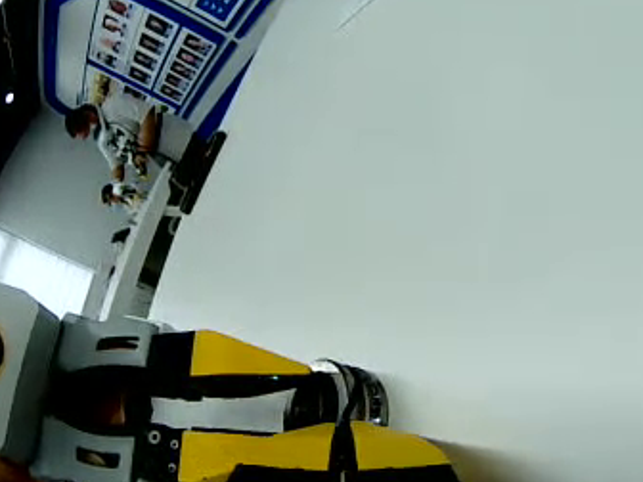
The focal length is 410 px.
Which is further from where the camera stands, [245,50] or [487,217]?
[245,50]

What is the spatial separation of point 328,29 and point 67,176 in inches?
177.86

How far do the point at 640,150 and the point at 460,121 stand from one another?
0.286 feet

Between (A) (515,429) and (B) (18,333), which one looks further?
(B) (18,333)

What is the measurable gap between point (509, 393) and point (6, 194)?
505.3 cm

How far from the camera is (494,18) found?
0.173 metres

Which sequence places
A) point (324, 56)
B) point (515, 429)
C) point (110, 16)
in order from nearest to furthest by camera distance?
point (515, 429), point (324, 56), point (110, 16)

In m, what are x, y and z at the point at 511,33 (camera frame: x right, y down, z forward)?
(0.088, -0.097, 0.156)

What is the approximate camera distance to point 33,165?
12.271 feet

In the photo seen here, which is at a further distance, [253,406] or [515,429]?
[253,406]

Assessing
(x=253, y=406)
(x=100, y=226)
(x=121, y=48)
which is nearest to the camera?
(x=253, y=406)

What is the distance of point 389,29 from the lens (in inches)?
11.02

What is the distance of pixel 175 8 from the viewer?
7.883ft

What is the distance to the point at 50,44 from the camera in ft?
9.377

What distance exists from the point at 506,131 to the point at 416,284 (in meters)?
0.069

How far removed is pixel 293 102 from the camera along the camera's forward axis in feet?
1.325

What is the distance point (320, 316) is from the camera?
197 mm

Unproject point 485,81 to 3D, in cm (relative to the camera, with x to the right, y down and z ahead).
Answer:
(7.3, -7.2, 16.2)

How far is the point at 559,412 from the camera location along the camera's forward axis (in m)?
0.084

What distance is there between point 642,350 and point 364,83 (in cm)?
24.8

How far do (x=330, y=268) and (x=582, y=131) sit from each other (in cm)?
13.7

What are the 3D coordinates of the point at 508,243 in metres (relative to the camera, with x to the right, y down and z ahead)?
(0.060, 0.001, 0.121)

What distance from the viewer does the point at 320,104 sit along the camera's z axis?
0.331 m
